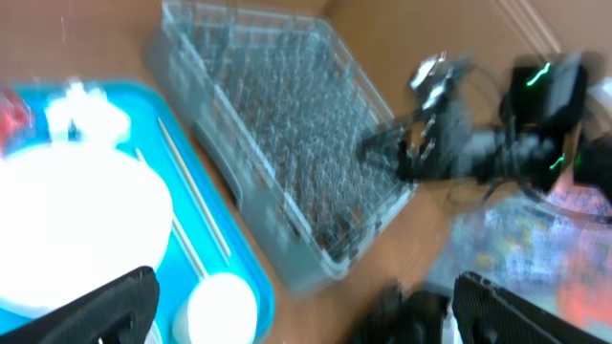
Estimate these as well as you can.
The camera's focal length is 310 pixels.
Relative move from jaws to the small white cup at (215,319) in cm? No need to be exact.
Left by 9 cm, down by 20 cm, forward by 15 cm
